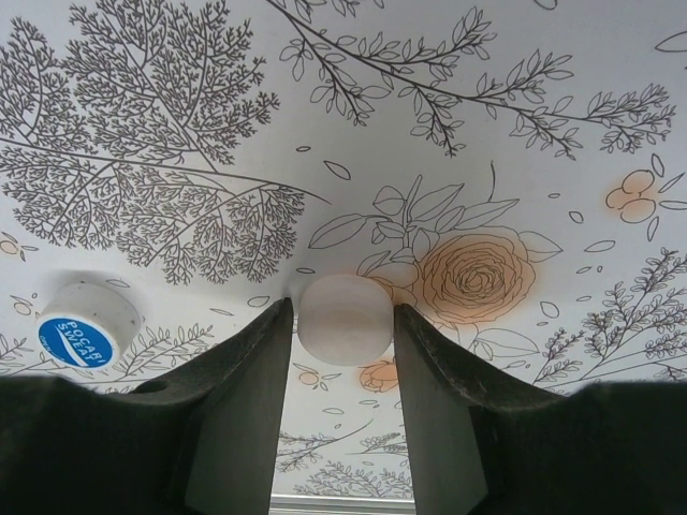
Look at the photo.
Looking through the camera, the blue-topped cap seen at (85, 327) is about fourteen centimetres away.
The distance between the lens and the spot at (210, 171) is twelve centimetres.
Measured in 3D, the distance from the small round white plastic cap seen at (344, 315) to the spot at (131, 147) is eight centimetres.
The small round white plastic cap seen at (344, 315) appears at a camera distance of fourteen centimetres.
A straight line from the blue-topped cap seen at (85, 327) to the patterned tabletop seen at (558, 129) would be sixteen centimetres long.
